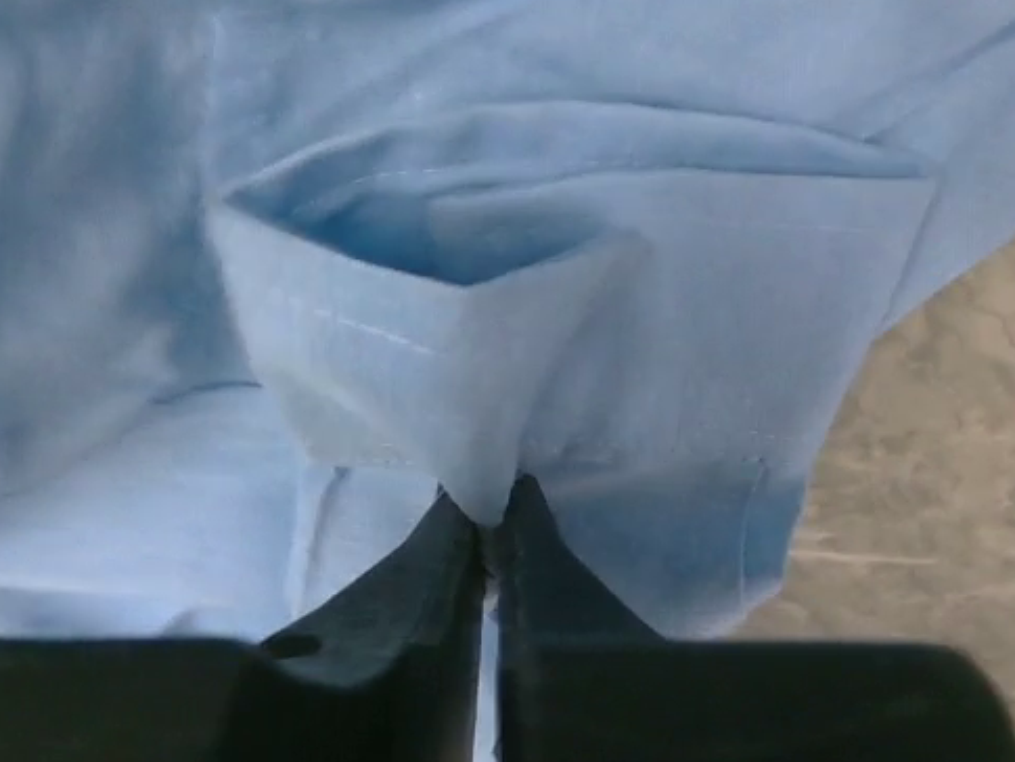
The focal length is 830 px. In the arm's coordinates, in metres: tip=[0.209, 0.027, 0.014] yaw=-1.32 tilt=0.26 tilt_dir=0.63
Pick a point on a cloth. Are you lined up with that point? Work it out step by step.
Cloth: pixel (266, 214)
Spot straight below the gripper: (492, 490)
Gap right in the picture: about -0.032 m
Gap up in the picture: about 0.053 m
Picture right, in the arm's axes = (cos(yaw), sin(yaw)) = (cos(-1.32), sin(-1.32)) = (0.248, -0.969)
Picture up, in the arm's axes = (-sin(yaw), cos(yaw)) = (0.969, 0.248)
Move = gap right * picture right + gap up * picture up = -0.032 * (0.248, -0.969) + 0.053 * (0.969, 0.248) = (0.043, 0.044) m
Target = tip + move = (0.209, 0.027) + (0.043, 0.044) = (0.252, 0.071) m
Distance to move = sqrt(0.043^2 + 0.044^2) = 0.062 m
Lined up (within 0.02 m)? 0.062 >= 0.02, so no
